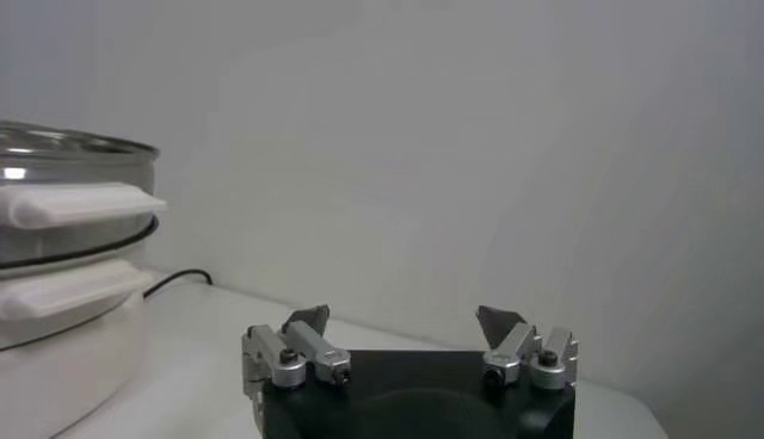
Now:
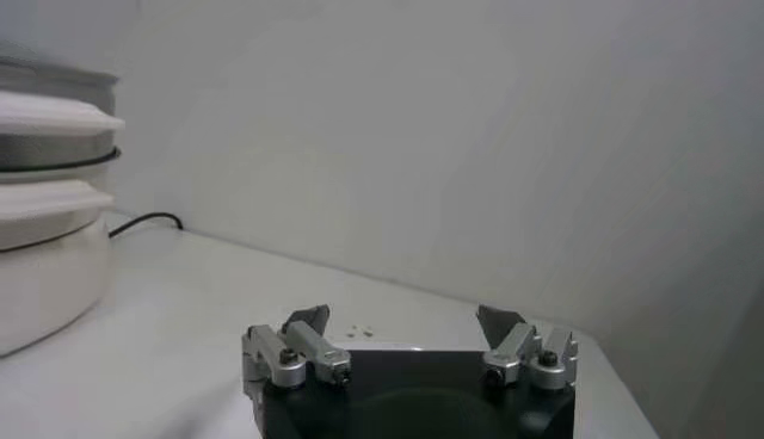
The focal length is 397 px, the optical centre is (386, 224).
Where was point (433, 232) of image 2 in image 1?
[468, 288]
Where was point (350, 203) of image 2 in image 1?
[381, 259]
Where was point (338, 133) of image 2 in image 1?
[368, 189]
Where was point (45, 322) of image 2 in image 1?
[80, 405]
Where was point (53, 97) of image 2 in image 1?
[98, 183]
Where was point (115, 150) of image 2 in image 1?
[153, 221]
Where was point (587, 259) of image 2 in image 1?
[635, 316]
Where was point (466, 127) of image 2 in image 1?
[499, 181]
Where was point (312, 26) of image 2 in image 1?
[341, 87]
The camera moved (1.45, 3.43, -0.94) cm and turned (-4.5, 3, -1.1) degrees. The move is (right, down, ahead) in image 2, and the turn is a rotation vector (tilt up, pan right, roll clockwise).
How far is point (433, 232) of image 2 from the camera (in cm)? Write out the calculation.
Same point in image 1: (468, 288)
Lens distortion: small
With the camera's turn undone = (468, 288) rotated by (4.5, -3, 1.1) degrees = (445, 257)
Parallax in y = 257 - 232 = 25 px
Pixels from centre = 257 - 224 = 33 px
Depth = (focal length * move down - pixels from centre * move ahead) / parallax = (397 * 3.43 - 33 * (-0.94)) / 25 = (1361.71 - (-31.02)) / 25 = 1392.73 / 25 = 55.7 cm
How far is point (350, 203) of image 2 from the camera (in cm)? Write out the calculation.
Same point in image 1: (381, 259)
Lens distortion: small
With the camera's turn undone = (381, 259) rotated by (4.5, -3, 1.1) degrees = (360, 227)
Parallax in y = 227 - 203 = 24 px
Pixels from centre = 227 - 224 = 3 px
Depth = (focal length * move down - pixels from centre * move ahead) / parallax = (397 * 3.43 - 3 * (-0.94)) / 24 = (1361.71 - (-2.82)) / 24 = 1364.53 / 24 = 56.9 cm
